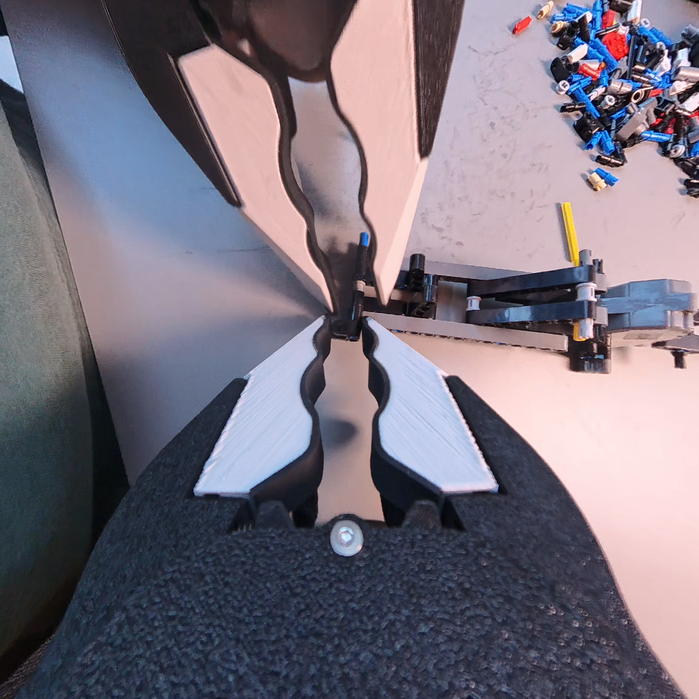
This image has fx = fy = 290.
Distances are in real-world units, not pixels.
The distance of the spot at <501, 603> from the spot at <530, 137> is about 256 mm.
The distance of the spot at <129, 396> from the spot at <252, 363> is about 59 mm.
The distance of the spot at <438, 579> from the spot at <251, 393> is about 66 mm.
